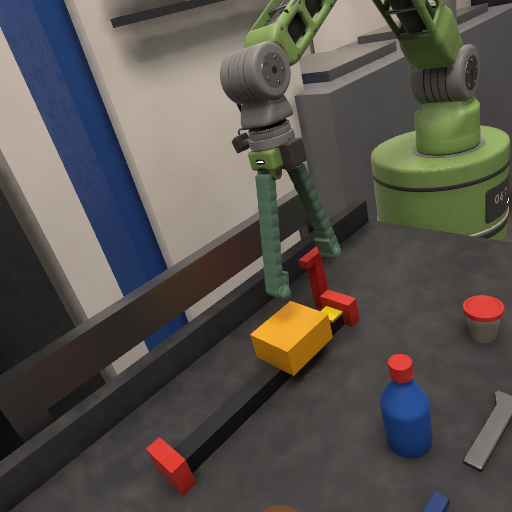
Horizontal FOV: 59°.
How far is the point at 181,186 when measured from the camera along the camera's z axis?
140.5cm

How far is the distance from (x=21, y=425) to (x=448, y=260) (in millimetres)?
833

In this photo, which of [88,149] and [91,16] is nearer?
[91,16]

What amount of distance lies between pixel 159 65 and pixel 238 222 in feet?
1.871

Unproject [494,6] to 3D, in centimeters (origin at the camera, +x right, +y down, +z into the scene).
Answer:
(135.4, -141.6, 256.4)

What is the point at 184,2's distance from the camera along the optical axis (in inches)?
48.22

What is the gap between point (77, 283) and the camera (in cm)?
104.6

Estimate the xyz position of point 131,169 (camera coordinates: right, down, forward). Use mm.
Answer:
(-363, -252, 1318)

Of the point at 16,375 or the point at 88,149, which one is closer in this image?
the point at 16,375

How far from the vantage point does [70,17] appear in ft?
3.791

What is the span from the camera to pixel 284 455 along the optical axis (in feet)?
2.061

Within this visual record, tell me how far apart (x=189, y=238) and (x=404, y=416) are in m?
1.033

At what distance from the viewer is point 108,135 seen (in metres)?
1.285

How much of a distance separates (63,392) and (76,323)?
1.566 ft

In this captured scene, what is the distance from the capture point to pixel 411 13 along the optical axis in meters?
0.902

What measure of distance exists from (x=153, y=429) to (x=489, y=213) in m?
0.924

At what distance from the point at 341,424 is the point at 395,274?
1.282 feet

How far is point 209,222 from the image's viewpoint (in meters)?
1.509

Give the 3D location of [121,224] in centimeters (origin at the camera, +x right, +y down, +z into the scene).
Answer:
(-41.5, -9.7, 139.4)

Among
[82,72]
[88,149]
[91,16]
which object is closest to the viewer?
[91,16]

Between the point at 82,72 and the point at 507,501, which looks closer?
the point at 507,501

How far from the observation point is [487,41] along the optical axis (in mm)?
2222

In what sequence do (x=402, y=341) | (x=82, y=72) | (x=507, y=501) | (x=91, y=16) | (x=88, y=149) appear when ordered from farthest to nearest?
1. (x=88, y=149)
2. (x=82, y=72)
3. (x=91, y=16)
4. (x=402, y=341)
5. (x=507, y=501)
